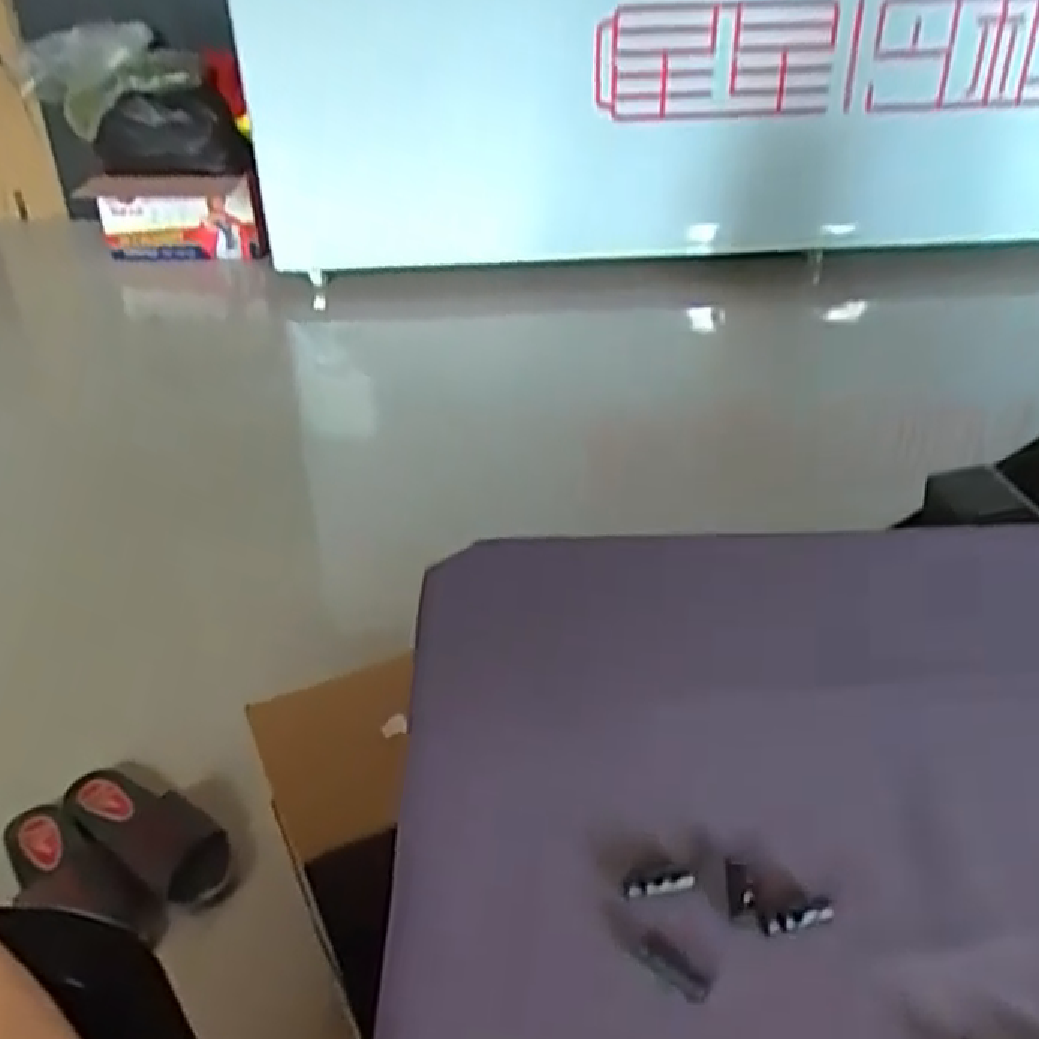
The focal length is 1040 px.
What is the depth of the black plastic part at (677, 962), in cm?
34.0
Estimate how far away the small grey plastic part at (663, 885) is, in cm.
36.4
